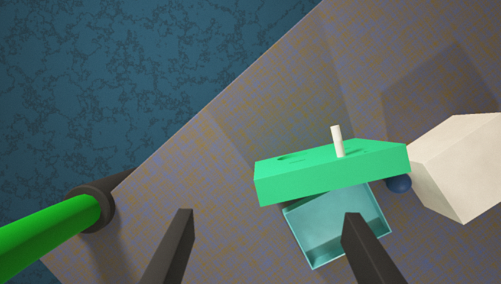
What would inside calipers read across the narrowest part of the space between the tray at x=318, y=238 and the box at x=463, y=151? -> 6.5 centimetres
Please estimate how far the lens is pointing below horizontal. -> 86°
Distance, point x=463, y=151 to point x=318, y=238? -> 26.5 centimetres
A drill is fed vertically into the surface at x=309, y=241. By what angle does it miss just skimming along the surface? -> 90°
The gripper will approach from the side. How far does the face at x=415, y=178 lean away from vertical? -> 0°
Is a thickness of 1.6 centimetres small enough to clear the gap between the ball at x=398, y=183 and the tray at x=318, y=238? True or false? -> true
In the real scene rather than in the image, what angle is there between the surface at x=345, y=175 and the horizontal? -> 0°
